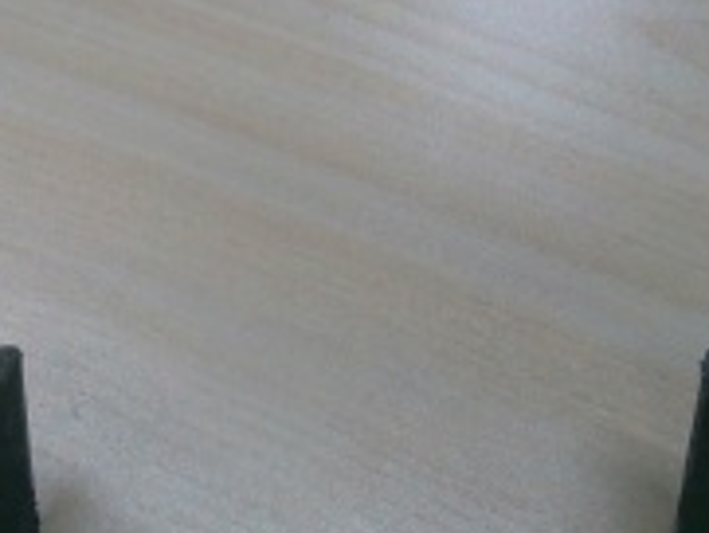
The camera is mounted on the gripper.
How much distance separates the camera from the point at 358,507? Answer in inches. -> Approx. 4.2 in.
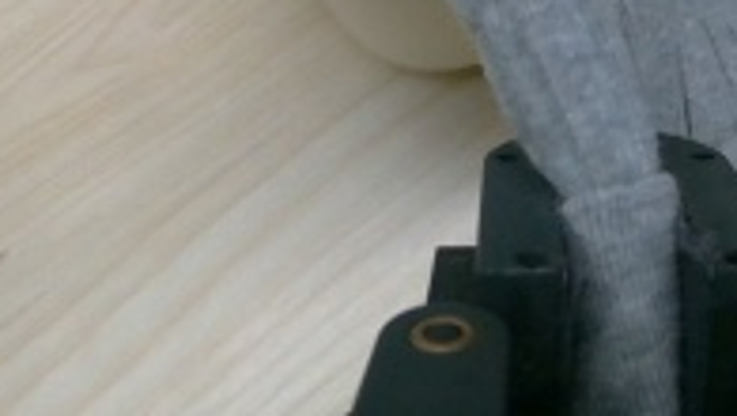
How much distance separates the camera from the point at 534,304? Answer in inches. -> Approx. 3.0 in.
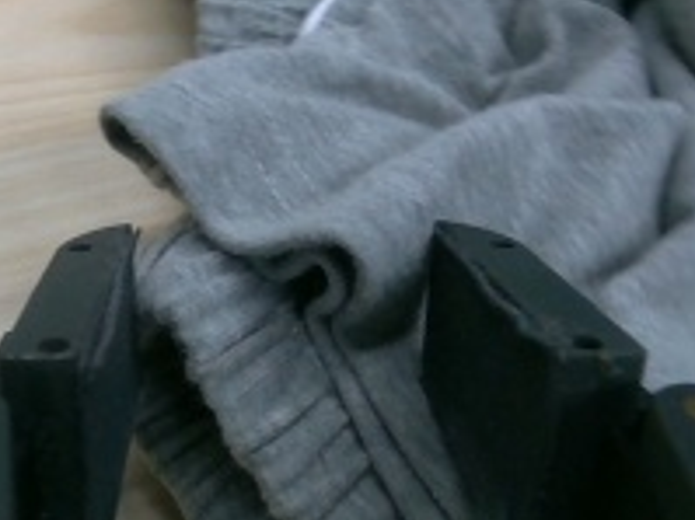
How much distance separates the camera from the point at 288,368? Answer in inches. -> Approx. 3.8 in.
